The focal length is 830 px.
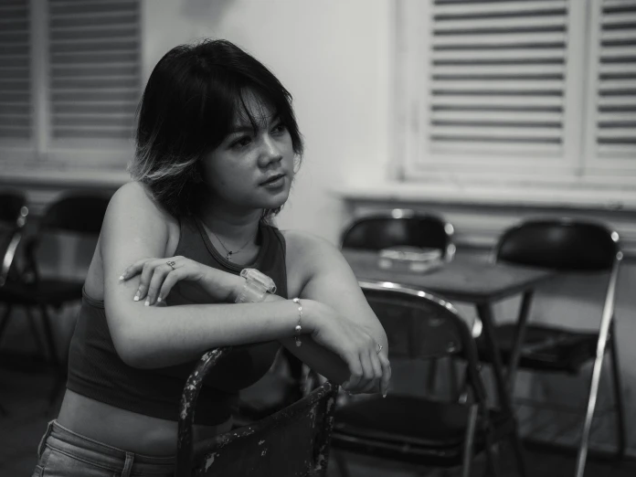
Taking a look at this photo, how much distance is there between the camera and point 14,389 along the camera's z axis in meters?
4.65

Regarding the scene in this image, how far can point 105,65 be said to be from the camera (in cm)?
516

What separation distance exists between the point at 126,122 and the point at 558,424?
309 centimetres

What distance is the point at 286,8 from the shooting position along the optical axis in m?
4.34

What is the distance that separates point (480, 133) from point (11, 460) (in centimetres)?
262

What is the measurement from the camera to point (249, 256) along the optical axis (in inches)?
63.1

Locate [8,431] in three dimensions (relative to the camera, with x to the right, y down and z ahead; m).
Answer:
(-1.47, 0.92, 3.94)

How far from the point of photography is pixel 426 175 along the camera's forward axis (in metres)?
4.21

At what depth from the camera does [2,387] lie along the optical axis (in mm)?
4677

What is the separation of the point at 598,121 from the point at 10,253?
11.3ft

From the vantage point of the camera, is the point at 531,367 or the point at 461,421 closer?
the point at 461,421

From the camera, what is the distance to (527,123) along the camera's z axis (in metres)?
3.98

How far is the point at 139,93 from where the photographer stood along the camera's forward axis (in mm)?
5033

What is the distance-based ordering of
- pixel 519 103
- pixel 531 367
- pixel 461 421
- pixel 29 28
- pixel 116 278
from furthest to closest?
pixel 29 28 → pixel 519 103 → pixel 531 367 → pixel 461 421 → pixel 116 278

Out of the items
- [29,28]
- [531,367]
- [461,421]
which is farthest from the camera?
[29,28]

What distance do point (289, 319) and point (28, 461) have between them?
2724 millimetres

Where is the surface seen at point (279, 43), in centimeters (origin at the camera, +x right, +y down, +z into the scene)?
(-20, -103, 438)

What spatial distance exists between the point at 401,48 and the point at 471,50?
1.14 ft

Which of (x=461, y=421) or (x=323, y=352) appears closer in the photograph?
(x=323, y=352)

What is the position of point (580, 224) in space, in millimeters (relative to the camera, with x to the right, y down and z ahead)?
(1159, -62, 3679)

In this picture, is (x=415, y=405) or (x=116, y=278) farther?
(x=415, y=405)

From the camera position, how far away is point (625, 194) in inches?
145

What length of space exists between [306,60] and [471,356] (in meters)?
2.54
